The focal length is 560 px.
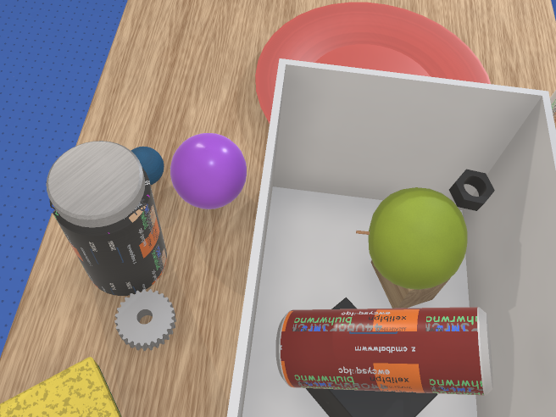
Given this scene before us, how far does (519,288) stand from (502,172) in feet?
0.349

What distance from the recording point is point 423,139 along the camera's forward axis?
467mm

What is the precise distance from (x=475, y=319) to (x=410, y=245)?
0.076 meters

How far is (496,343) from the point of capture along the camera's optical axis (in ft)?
1.429

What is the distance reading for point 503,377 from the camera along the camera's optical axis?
0.416 m

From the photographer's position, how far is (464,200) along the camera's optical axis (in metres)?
0.407

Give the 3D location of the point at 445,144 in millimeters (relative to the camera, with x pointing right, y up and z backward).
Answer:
(141, 54, -470)

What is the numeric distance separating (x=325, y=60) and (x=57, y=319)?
39.9cm

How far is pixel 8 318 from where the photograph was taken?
1.329 m

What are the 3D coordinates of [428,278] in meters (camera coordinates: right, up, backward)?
(0.109, -0.050, -0.403)

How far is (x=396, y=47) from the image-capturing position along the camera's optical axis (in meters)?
0.661

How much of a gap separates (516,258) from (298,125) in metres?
0.200

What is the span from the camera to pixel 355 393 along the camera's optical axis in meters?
0.404

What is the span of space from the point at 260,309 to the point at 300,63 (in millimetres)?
213

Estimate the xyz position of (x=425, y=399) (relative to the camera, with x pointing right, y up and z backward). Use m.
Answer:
(0.107, -0.139, -0.405)

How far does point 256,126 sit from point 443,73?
228 millimetres

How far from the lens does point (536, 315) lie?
37.7 cm

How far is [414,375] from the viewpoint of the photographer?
1.110 feet
